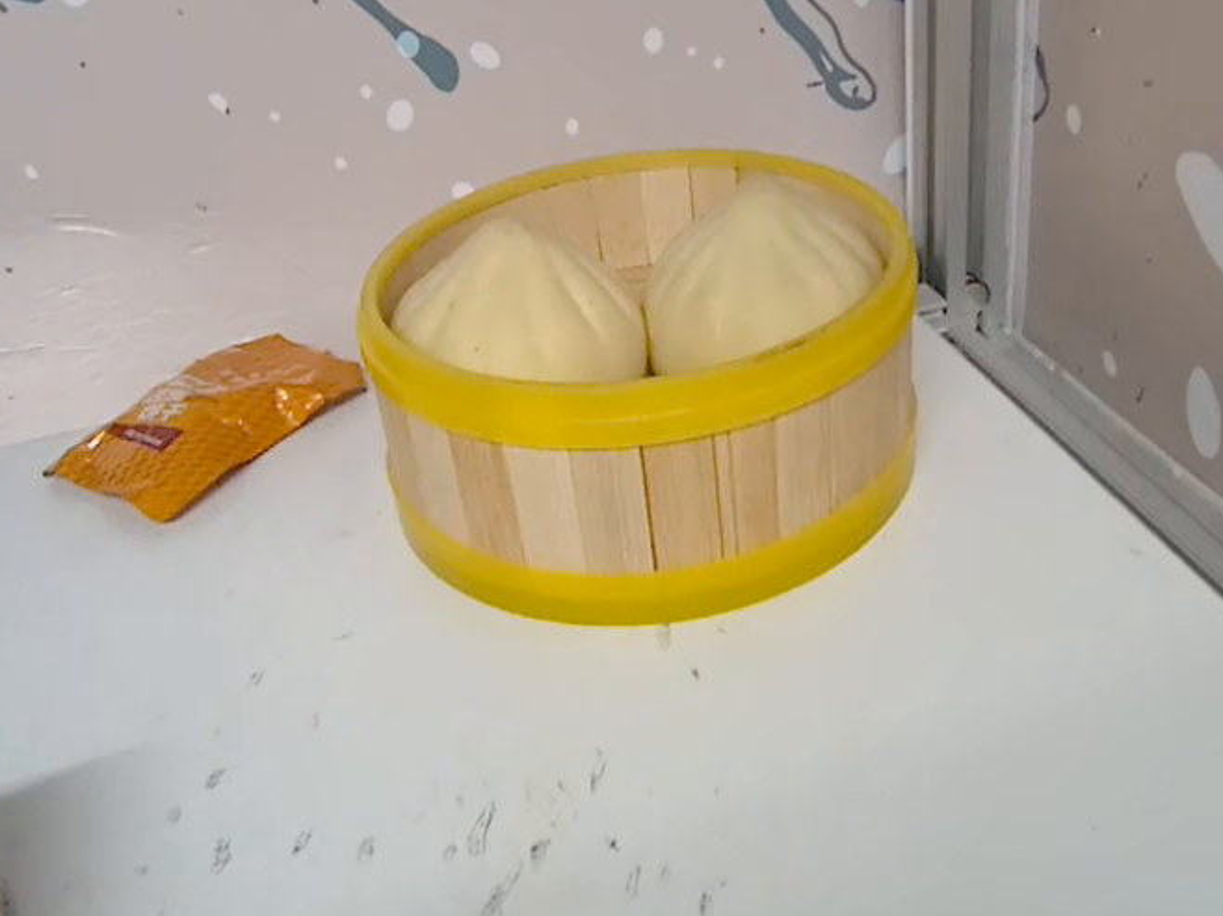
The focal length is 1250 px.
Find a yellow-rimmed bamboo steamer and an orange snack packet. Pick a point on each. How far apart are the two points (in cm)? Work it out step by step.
Yellow-rimmed bamboo steamer: at (631, 498), depth ≈ 32.2 cm
Orange snack packet: at (246, 398), depth ≈ 43.5 cm
Gap in the image plane ≈ 14.4 cm
Depth gap = 43.5 - 32.2 = 11.3 cm
Total distance = √(gap in the image plane² + depth gap²) = √(14.4² + 11.3²) = 18.3 cm
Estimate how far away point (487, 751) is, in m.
0.305
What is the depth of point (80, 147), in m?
0.471
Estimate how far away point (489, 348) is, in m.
0.344
